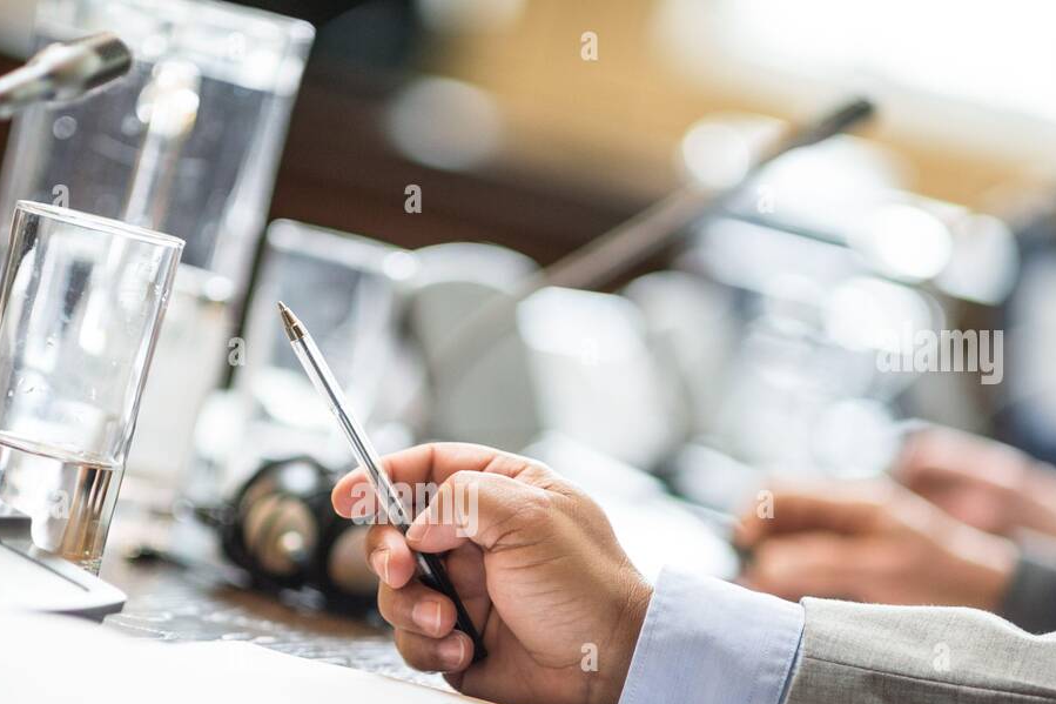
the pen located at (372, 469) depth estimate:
75.9 cm
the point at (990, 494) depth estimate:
161.0 cm
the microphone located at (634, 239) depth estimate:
118.9 cm
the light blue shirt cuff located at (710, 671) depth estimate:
74.7 cm
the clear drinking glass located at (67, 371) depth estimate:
79.2 cm
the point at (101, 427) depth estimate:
79.8 cm
